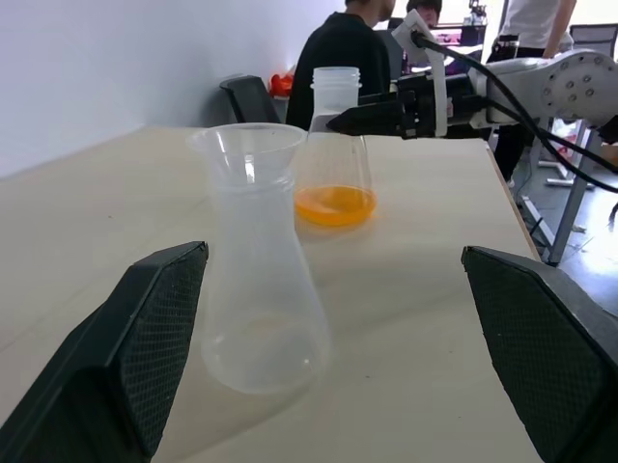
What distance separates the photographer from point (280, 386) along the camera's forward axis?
23.2 centimetres

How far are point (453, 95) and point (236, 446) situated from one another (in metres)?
0.312

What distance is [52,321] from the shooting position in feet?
0.998

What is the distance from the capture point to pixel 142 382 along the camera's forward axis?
0.206 feet

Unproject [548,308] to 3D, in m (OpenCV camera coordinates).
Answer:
(0.043, 0.013, 0.067)

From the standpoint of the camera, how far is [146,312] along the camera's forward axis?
6.4 centimetres

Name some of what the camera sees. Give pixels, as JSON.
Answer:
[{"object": "funnel", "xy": [248, 153]}]

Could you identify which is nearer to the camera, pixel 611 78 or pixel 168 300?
pixel 168 300

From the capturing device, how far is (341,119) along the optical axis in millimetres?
350

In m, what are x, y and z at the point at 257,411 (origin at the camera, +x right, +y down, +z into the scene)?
(-0.030, 0.104, 0.219)

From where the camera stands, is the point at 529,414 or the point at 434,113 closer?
the point at 529,414

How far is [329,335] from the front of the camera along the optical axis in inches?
10.35

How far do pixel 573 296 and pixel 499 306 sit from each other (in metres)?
0.017

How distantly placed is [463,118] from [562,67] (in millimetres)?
82

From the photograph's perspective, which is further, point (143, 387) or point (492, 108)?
point (492, 108)

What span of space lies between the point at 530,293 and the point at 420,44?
0.293 m

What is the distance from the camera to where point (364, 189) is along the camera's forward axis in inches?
16.64

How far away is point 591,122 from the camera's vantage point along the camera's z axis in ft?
1.025
